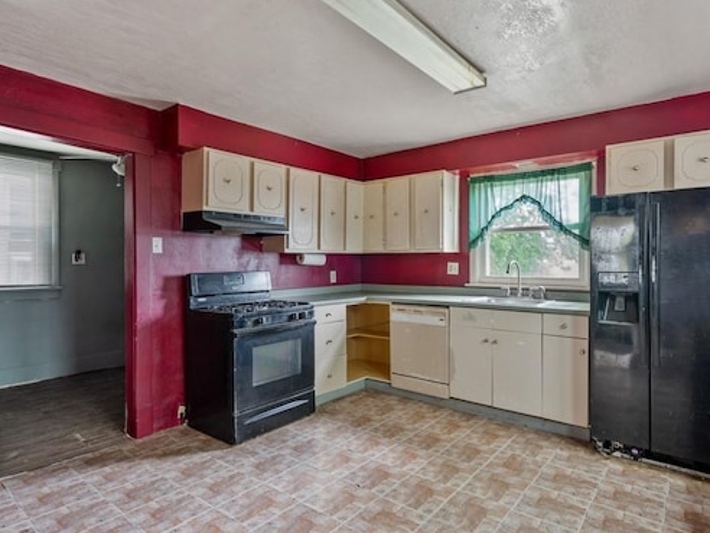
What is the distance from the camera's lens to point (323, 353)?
3831mm

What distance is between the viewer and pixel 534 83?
2.70m

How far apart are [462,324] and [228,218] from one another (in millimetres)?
2077

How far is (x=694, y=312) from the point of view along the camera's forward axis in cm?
243

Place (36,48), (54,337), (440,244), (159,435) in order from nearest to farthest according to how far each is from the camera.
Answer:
(36,48)
(159,435)
(440,244)
(54,337)

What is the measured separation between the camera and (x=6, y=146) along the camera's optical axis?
451 cm

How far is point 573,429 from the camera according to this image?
300 cm

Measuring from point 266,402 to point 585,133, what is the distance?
3282 millimetres

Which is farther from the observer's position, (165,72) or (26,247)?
(26,247)

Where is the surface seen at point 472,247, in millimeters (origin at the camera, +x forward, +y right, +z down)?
(4126, 1182, -189)

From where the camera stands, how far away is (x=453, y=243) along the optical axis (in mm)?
4199

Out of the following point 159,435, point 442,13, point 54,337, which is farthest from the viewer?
point 54,337

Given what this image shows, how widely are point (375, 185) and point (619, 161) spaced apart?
2360 mm

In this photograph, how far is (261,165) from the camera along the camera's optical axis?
3.66 metres

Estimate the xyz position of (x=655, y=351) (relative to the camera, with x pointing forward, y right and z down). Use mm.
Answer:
(2544, 1900, 536)

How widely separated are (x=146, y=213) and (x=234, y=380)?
1424 millimetres

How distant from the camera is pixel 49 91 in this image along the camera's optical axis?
2.83 metres

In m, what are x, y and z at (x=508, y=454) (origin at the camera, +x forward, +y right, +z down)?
(2.79, 1.04, 1.26)

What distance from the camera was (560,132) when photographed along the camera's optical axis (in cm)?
340

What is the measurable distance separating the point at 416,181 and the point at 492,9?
7.73 ft

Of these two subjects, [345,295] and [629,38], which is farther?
[345,295]

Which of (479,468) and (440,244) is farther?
(440,244)

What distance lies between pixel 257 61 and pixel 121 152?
54.0 inches
